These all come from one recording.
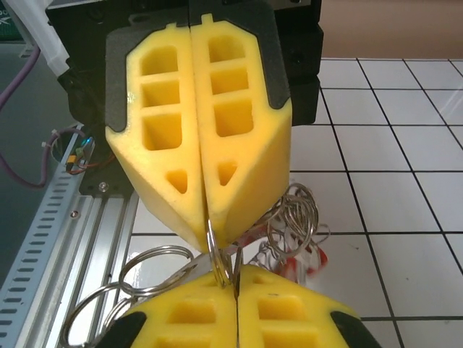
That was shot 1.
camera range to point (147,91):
8.1cm
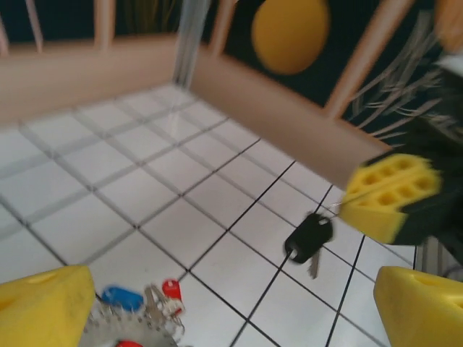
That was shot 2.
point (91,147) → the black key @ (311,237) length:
44.3cm
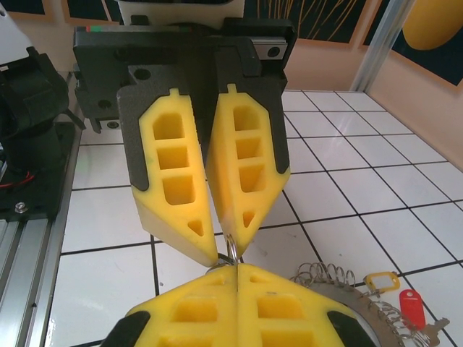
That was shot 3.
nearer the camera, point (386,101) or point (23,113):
point (23,113)
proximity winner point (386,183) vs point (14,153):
point (14,153)
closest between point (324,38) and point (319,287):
point (319,287)
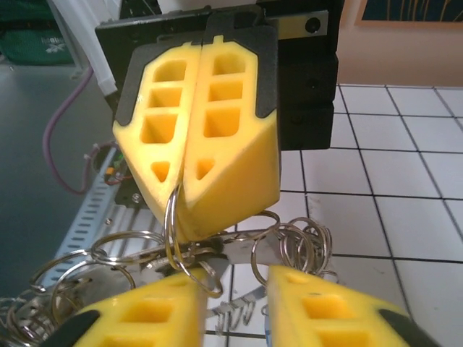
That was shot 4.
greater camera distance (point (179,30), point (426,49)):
point (426,49)
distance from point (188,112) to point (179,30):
5.2cm
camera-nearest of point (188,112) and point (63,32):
point (188,112)
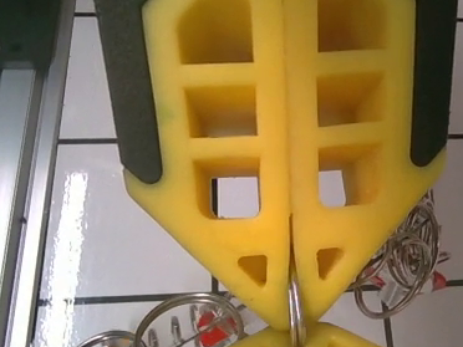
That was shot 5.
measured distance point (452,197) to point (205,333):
17.7cm
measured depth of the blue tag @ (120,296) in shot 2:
33.6cm
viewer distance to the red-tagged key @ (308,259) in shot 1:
33.7cm
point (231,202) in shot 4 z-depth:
8.0cm
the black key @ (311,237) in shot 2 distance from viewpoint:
20.9cm
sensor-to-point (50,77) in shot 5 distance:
34.2cm
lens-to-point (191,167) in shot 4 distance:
7.6cm
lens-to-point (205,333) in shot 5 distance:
27.8cm
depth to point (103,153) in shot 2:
50.9cm
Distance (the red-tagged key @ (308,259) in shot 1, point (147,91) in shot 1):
30.6cm
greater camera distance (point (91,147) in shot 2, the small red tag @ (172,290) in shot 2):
point (91,147) in shot 2
